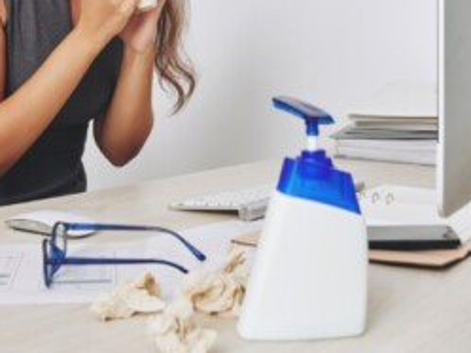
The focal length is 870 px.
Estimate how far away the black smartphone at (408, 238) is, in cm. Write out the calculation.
Opposite edges: (366, 238), (459, 236)
Real size across the line of sight ~ 7.9 cm
Size in the image = sqrt((459 - 366)**2 + (238 - 236)**2) = 93 px
Depth = focal length * real size / size in the image = 870 * 7.9 / 93 = 73.9 cm
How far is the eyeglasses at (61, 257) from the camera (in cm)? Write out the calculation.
Opposite edges: (42, 269), (203, 253)
Real size across the line of sight ~ 13.2 cm
Size in the image = sqrt((203 - 42)**2 + (269 - 253)**2) = 162 px
Depth = focal length * real size / size in the image = 870 * 13.2 / 162 = 70.9 cm
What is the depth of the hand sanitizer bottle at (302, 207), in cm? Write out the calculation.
Opposite edges: (315, 105), (279, 339)
Real size across the line of sight ~ 14.3 cm
Size in the image = sqrt((315 - 279)**2 + (339 - 105)**2) = 237 px
Depth = focal length * real size / size in the image = 870 * 14.3 / 237 = 52.5 cm
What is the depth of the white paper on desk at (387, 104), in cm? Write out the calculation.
Opposite edges: (349, 108), (437, 106)
Real size across the line of sight ~ 12.8 cm
Size in the image = sqrt((437 - 349)**2 + (108 - 106)**2) = 88 px
Depth = focal length * real size / size in the image = 870 * 12.8 / 88 = 126.5 cm
